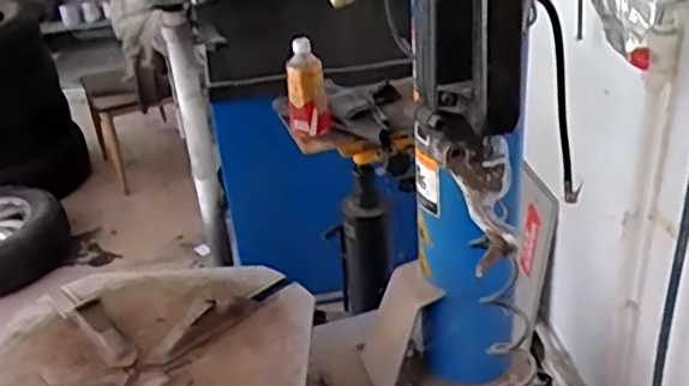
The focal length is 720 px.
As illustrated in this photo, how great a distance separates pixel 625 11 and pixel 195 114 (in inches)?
49.16

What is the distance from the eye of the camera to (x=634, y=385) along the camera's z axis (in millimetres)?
1334

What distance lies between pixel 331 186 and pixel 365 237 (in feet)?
0.435

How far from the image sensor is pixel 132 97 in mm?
2264

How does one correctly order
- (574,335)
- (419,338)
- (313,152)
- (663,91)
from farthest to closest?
1. (574,335)
2. (313,152)
3. (419,338)
4. (663,91)

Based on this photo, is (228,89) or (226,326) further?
(228,89)

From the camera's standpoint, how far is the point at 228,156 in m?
1.909

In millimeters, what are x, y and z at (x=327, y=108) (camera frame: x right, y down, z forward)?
(-32, -158, 1352)

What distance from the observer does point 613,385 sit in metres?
1.369

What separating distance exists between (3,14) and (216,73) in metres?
0.998

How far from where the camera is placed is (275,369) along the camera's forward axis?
1.067 meters

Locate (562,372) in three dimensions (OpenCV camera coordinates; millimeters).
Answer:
(487, 401, 1619)

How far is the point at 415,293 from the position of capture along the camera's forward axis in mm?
1153

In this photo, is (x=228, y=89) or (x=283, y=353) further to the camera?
(x=228, y=89)

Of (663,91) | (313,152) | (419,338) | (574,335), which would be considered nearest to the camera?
(663,91)

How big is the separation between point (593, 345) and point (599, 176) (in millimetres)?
356

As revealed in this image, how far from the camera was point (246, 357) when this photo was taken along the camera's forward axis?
1097 mm

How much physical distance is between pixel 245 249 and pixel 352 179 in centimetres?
69.5

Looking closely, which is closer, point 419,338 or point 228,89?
point 419,338

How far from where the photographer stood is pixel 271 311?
1175 mm

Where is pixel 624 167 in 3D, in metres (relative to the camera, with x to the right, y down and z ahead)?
(0.507, -0.047, 1.312)

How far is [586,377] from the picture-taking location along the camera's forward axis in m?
1.519

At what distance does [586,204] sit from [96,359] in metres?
0.917
